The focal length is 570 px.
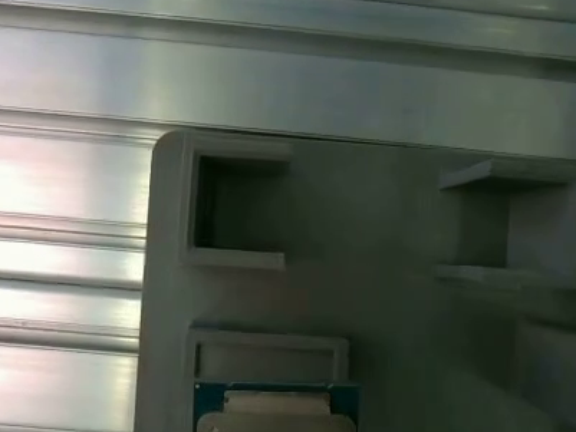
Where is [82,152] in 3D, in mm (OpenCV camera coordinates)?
(-77, -24, 210)

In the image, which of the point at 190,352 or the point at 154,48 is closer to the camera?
the point at 190,352

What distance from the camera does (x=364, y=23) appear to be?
0.737 ft

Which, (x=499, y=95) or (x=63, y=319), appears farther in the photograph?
(x=499, y=95)

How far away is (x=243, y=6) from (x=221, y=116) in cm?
4.3

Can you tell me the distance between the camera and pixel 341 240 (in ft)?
0.698

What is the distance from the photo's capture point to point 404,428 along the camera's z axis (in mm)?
213

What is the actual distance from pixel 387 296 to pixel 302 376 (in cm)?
4.4

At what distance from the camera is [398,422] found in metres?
0.213

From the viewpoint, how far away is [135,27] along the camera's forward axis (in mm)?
215

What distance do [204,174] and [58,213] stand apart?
0.202 ft

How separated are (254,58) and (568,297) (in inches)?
5.88

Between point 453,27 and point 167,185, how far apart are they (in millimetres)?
125

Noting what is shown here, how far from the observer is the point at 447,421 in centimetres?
21.5

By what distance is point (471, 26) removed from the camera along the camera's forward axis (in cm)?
22.9

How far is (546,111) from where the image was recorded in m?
0.230

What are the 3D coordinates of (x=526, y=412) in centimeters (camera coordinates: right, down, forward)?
(9.0, 7.5, 21.9)

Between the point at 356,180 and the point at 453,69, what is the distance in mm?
59

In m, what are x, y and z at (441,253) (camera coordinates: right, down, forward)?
(0.057, 0.014, 0.217)

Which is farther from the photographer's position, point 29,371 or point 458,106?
point 458,106

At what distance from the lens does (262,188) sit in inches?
8.27
